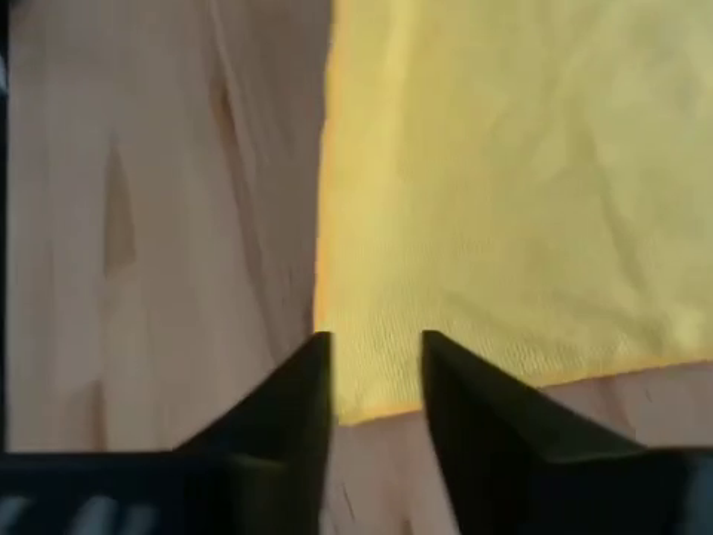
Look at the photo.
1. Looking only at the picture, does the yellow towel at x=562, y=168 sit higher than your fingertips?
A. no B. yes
B
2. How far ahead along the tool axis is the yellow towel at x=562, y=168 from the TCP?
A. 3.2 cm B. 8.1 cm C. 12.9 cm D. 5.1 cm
C
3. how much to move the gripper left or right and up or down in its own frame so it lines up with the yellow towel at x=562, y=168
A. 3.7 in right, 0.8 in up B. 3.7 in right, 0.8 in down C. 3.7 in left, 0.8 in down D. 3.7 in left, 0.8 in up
A
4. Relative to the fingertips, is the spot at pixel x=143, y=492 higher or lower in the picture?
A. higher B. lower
B
